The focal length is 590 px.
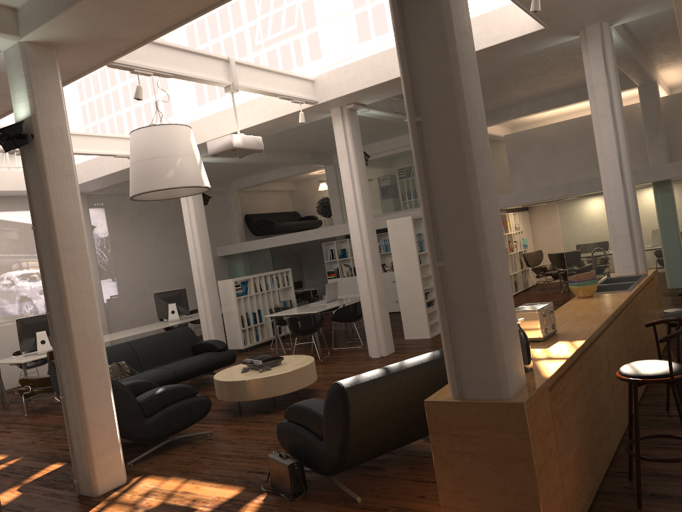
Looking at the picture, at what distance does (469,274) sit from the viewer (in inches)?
148

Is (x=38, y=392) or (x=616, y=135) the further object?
(x=38, y=392)

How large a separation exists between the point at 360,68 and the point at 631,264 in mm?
5529

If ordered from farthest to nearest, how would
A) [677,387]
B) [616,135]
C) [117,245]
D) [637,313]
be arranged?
[117,245], [616,135], [637,313], [677,387]

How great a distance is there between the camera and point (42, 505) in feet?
21.1

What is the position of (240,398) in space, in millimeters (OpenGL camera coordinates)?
(-1480, -2100, -8723)

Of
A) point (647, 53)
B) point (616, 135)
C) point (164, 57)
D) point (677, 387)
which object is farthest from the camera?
point (647, 53)

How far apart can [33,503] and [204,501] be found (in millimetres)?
2202

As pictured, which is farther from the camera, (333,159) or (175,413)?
(333,159)

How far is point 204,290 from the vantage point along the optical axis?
47.1 ft

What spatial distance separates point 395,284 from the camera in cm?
1812

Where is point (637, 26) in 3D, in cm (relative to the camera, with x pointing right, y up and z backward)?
(528, 409, -1052)

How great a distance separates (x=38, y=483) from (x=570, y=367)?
6.35 meters

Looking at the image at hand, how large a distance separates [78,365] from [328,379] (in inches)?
194

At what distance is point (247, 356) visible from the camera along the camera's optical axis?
1442cm

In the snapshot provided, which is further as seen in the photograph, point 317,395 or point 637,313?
point 317,395

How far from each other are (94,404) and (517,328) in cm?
480

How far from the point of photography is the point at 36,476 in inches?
296

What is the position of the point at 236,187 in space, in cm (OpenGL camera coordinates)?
(-392, 255, -2206)

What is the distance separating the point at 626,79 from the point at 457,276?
13140 mm

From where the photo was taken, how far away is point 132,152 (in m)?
9.88

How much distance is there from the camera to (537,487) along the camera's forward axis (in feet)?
11.8

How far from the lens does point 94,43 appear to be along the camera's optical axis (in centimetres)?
673
